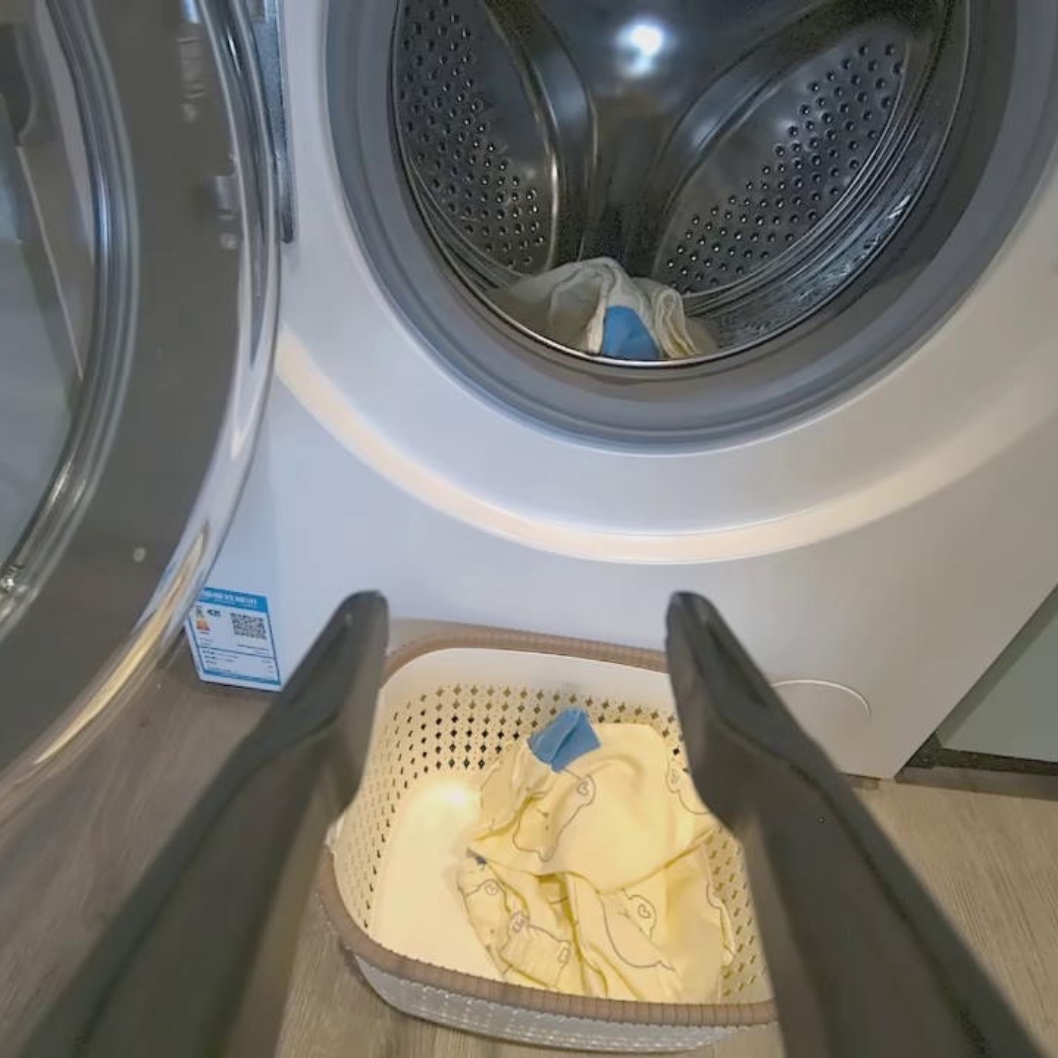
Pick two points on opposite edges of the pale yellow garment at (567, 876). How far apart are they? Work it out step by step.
True span: about 18.2 cm
Edge pixels: (463, 893), (706, 854)
Apparent span = sqrt((706 - 463)^2 + (893 - 854)^2) = 246 px
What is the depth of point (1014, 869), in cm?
58.3
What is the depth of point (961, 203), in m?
0.336
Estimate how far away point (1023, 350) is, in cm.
37.2
